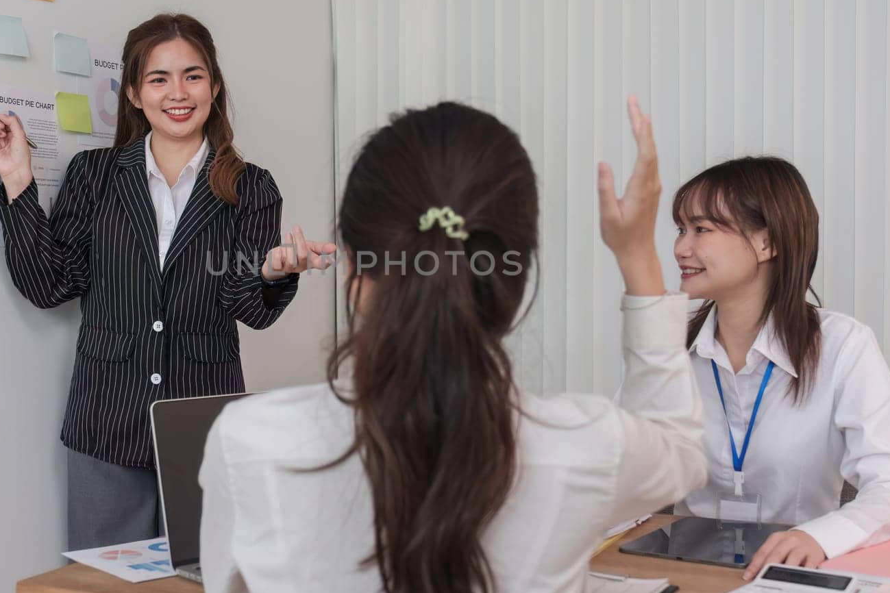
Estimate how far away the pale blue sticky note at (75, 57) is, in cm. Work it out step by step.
Edges: (72, 35), (72, 75)
Physical size ~ 10.5 cm
Size in the image = 75 - 35 = 40 px
Focal length ~ 1010 px
Distance from the camera = focal length * physical size / size in the image = 1010 * 10.5 / 40 = 265.1 cm
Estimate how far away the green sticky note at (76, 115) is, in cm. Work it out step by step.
Edges: (73, 93), (73, 133)
Physical size ~ 10.6 cm
Size in the image = 133 - 93 = 40 px
Distance from the camera = focal length * physical size / size in the image = 1010 * 10.6 / 40 = 267.6 cm
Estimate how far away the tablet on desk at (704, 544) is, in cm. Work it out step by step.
Edges: (619, 551), (788, 526)
Physical size ~ 28.8 cm
Size in the image = sqrt((788 - 619)**2 + (551 - 526)**2) = 171 px
Distance from the camera = focal length * physical size / size in the image = 1010 * 28.8 / 171 = 170.1 cm
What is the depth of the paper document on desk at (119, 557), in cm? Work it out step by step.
Edges: (63, 556), (167, 539)
Physical size ~ 17.0 cm
Size in the image = sqrt((167 - 63)**2 + (556 - 539)**2) = 105 px
Distance from the camera = focal length * physical size / size in the image = 1010 * 17.0 / 105 = 163.5 cm
